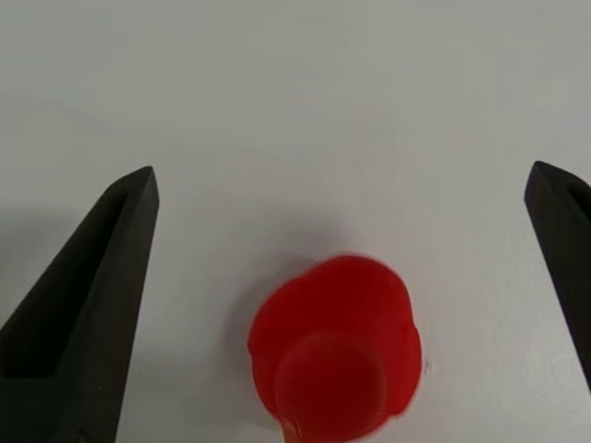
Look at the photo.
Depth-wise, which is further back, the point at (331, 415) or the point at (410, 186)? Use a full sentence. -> As for the point at (331, 415) and the point at (410, 186), the farther away is the point at (410, 186).
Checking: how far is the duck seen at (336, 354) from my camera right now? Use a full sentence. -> The duck seen at (336, 354) has a depth from the camera of 14 cm.
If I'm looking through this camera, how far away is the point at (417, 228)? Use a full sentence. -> Along the camera's viewing axis, the point at (417, 228) is 19 cm out.
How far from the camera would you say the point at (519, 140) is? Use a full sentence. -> The depth at the point at (519, 140) is 19 cm.
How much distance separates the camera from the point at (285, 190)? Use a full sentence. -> In camera coordinates, the point at (285, 190) has a depth of 19 cm.
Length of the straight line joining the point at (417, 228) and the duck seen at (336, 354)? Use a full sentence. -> The point at (417, 228) and the duck seen at (336, 354) sit about 6 cm from each other.
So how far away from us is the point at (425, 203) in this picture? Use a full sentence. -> From the lens, the point at (425, 203) is about 19 cm away.
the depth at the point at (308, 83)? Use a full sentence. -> The point at (308, 83) is at a depth of 19 cm.
